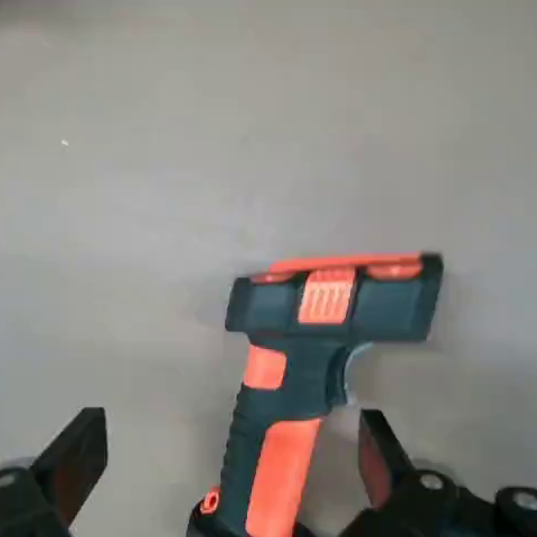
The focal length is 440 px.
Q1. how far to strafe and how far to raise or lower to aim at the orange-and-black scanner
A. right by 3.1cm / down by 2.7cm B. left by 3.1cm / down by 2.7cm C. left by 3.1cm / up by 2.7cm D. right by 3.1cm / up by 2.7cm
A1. D

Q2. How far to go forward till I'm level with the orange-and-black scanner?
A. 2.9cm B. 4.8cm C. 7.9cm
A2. B

